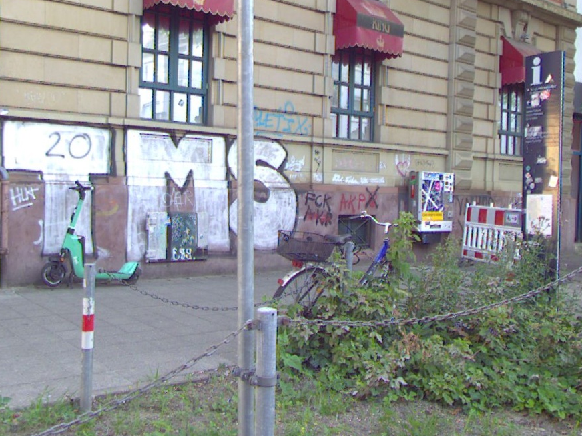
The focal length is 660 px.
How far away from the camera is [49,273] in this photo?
730 cm

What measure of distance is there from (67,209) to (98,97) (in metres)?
1.45

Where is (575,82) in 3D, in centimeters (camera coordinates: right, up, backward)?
(670, 311, -1627)

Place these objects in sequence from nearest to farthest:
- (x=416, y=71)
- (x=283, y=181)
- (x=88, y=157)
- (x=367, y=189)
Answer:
(x=88, y=157) < (x=283, y=181) < (x=367, y=189) < (x=416, y=71)

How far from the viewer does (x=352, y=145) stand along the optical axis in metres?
11.1

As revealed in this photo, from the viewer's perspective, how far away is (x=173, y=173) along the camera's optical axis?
877cm

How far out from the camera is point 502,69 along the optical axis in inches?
541

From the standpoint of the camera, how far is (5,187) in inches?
283

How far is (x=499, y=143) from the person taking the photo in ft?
46.7

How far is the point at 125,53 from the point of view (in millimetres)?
8152

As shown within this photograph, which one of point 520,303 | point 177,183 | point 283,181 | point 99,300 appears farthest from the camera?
point 283,181

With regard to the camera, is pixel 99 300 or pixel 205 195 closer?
pixel 99 300

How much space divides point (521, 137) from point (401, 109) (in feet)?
15.5

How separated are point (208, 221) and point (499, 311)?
15.1 feet

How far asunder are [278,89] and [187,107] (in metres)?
1.62

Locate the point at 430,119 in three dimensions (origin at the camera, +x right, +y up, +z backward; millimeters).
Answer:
(2573, 1783, -12564)

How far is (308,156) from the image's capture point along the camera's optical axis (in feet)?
34.3

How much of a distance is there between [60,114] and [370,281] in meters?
4.58

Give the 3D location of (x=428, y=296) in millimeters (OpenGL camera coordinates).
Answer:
(1047, -583, -5245)

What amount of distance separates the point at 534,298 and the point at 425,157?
6.91m

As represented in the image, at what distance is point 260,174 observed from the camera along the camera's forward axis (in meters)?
9.82

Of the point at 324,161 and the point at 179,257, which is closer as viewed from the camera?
the point at 179,257
